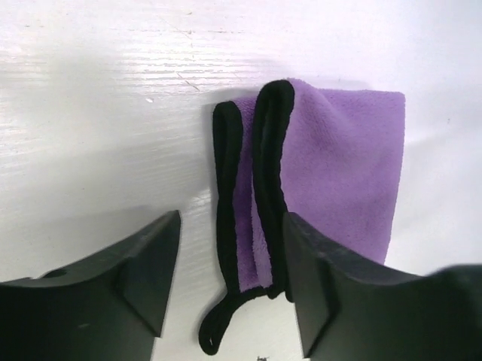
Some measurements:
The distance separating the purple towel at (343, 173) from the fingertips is 8.6 cm.
